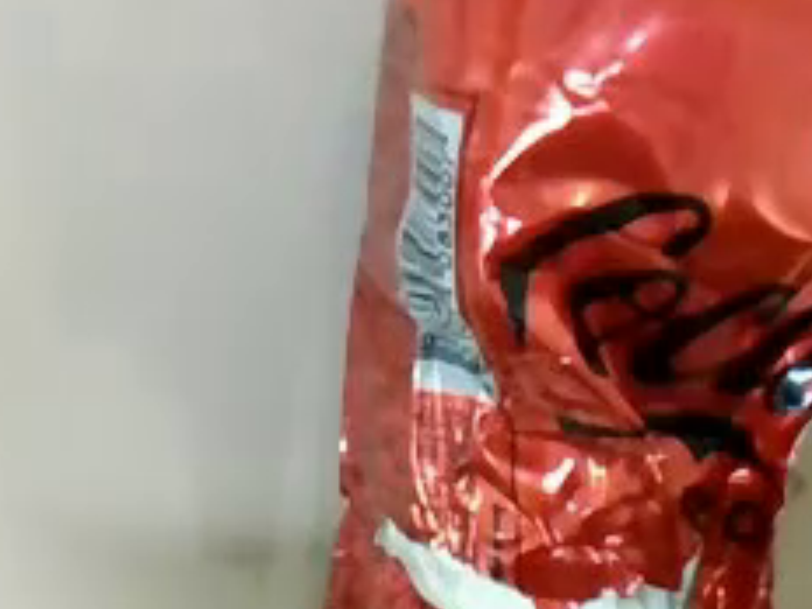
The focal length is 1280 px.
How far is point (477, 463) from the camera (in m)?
0.108
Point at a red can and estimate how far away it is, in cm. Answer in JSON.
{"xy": [614, 453], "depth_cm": 10.7}
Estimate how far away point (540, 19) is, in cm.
9.8
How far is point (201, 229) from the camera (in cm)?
15.0
